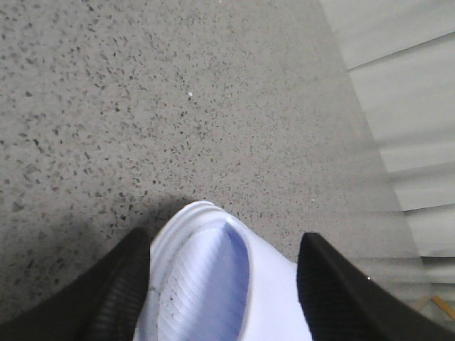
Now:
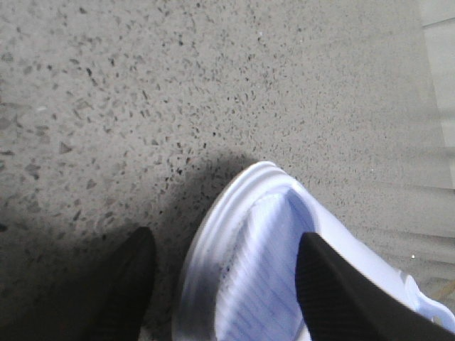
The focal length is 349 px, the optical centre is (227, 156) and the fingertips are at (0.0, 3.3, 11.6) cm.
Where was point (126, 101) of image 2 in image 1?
[70, 163]
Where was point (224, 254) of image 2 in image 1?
[161, 283]
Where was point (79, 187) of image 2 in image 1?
[31, 238]
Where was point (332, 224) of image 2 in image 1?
[269, 253]
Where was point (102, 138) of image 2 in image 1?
[50, 195]
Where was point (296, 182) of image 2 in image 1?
[230, 216]
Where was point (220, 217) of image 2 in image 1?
[157, 252]
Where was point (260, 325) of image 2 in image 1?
out of view
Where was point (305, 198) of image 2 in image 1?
[239, 230]
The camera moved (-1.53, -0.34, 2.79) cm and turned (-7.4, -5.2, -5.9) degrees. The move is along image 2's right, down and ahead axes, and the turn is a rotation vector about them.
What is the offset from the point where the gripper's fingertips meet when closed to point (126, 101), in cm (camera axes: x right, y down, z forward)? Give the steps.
Same point in image 1: (70, 163)
Lens distortion: small
With the camera's turn undone = (70, 163) rotated by (7.4, 5.2, 5.9) degrees = (108, 104)
Parallax in x = 108 - 126 = -18 px
Pixels from centre = 108 - 227 = -119 px
Depth = (focal length · move right - pixels from centre · move ahead) / parallax = (349 · (-1.53) - (-119) · 2.79) / (-18) = (-533.97 - (-332.01)) / (-18) = -201.96 / (-18) = 11.2 cm
Right of the camera = (x - centre x) · depth / focal length = (126 - 227) · 11.2 / 349 = -3.2 cm
Down from the camera = (y - centre y) · depth / focal length = (101 - 156) · 11.2 / 349 = -1.8 cm
From the fingertips = (right, down, depth) - fingertips = (-3.2, -1.8, 11.2) - (0.0, 3.3, 11.6) = (-3.2, -5.1, -0.4) cm
Is that point where the fingertips would close? no
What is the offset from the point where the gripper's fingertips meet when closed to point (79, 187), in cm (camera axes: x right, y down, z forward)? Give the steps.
Same point in image 1: (31, 238)
Lens distortion: small
With the camera's turn undone = (31, 238) rotated by (7.4, 5.2, 5.9) degrees = (69, 171)
Parallax in y = 171 - 187 = -16 px
Pixels from centre = 171 - 156 = 15 px
Depth = (focal length · move down - pixels from centre · move ahead) / parallax = (349 · (-0.34) - 15 · 2.79) / (-16) = (-118.66 - 41.85) / (-16) = -160.51 / (-16) = 10.0 cm
Right of the camera = (x - centre x) · depth / focal length = (79 - 227) · 10.0 / 349 = -4.2 cm
Down from the camera = (y - centre y) · depth / focal length = (187 - 156) · 10.0 / 349 = 0.9 cm
From the fingertips = (right, down, depth) - fingertips = (-4.2, 0.9, 10.0) - (0.0, 3.3, 11.6) = (-4.2, -2.4, -1.6) cm
Is that point where the fingertips would close? no
